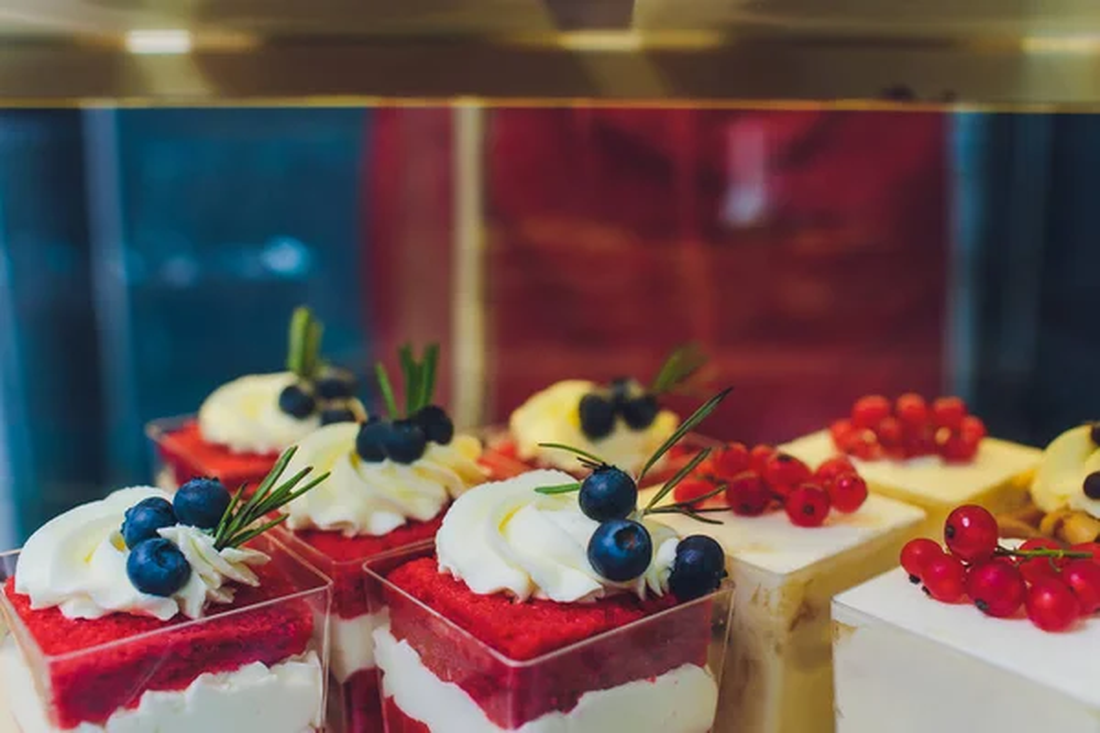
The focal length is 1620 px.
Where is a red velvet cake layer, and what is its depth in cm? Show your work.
Location: (536, 642)
Opposite edges: (393, 631), (704, 656)
Apparent span = sqrt((704 - 393)^2 + (656 - 631)^2) = 312 px
Actual span ≈ 6.2 cm
Depth = focal length * actual span / apparent span = 1620 * 6.2 / 312 = 32.2 cm
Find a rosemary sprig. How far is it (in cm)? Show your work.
Location: (263, 504)
Opposite edges: (215, 547), (310, 468)
Apparent span = sqrt((310 - 215)^2 + (547 - 468)^2) = 124 px
Actual span ≈ 2.6 cm
Depth = focal length * actual span / apparent span = 1620 * 2.6 / 124 = 34.0 cm
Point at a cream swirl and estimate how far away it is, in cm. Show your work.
Location: (101, 565)
Opposite edges: (19, 559), (264, 561)
Apparent span = sqrt((264 - 19)^2 + (561 - 559)^2) = 245 px
Actual span ≈ 5.0 cm
Depth = focal length * actual span / apparent span = 1620 * 5.0 / 245 = 33.1 cm
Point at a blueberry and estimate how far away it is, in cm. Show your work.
Location: (697, 567)
Opposite edges: (681, 600), (710, 537)
Apparent span = sqrt((710 - 681)^2 + (600 - 537)^2) = 69 px
Actual span ≈ 1.4 cm
Depth = focal length * actual span / apparent span = 1620 * 1.4 / 69 = 32.9 cm
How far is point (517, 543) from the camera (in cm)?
34.5
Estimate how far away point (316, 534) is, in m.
0.38
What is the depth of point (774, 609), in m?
0.36
